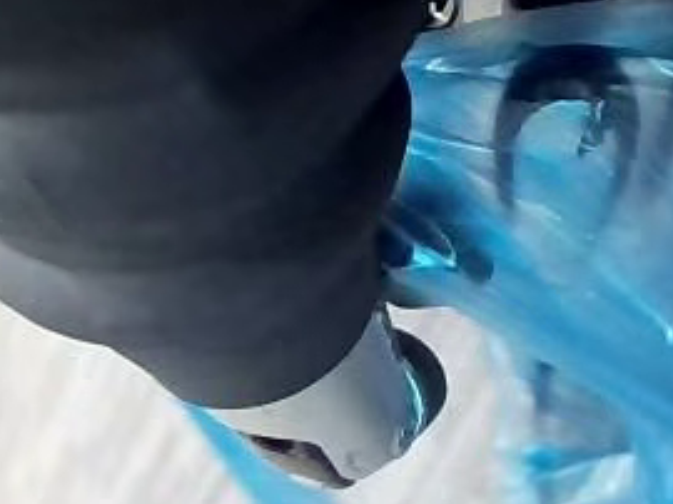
What's the distance to the surface at 352,445 from the camera position?
A) 12.2 centimeters
B) 3.4 centimeters
C) 6.4 centimeters
D) 1.8 centimeters
Answer:
A)
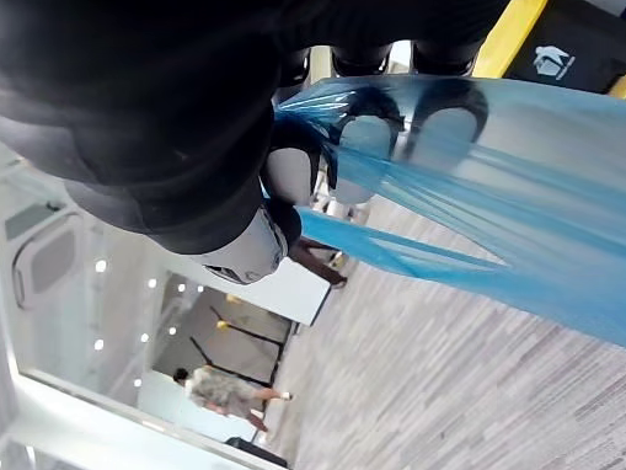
What's the distance to the surface at 519,411 from the camera position?
A) 46.6 centimeters
B) 100.6 centimeters
C) 21.6 centimeters
Answer:
B)
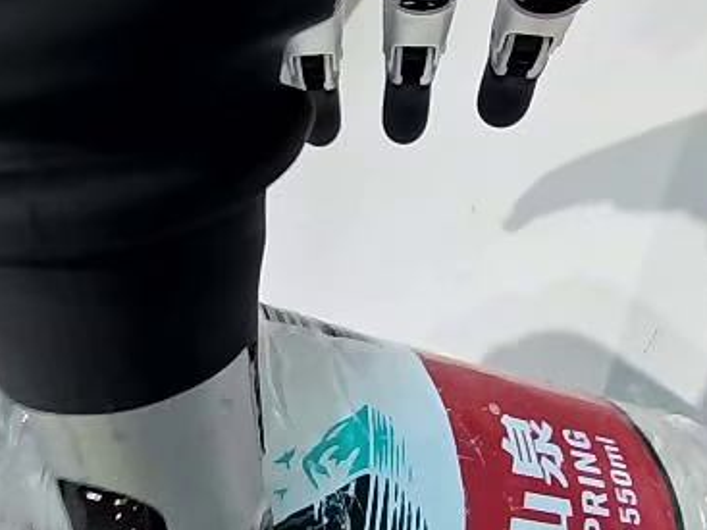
What's the distance to the surface at 199,475 from the camera position?
A) 4.9 centimeters
B) 11.3 centimeters
C) 17.3 centimeters
D) 7.4 centimeters
Answer:
D)
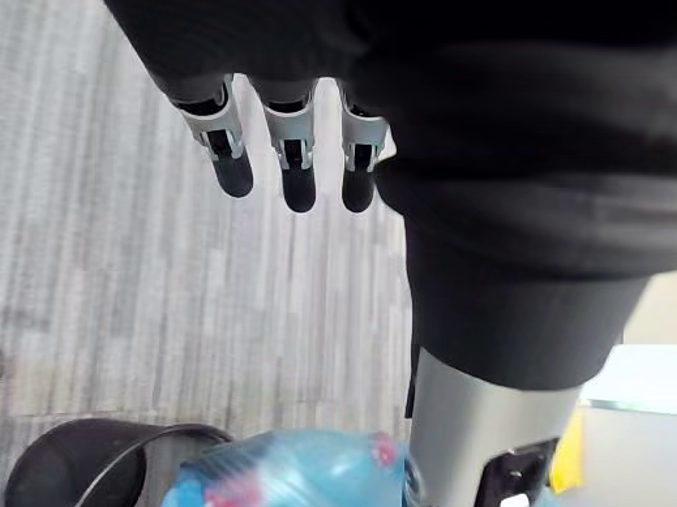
What's the distance to the surface at 167,368 from the camera position?
A) 261.1 centimeters
B) 128.9 centimeters
C) 63.6 centimeters
Answer:
C)
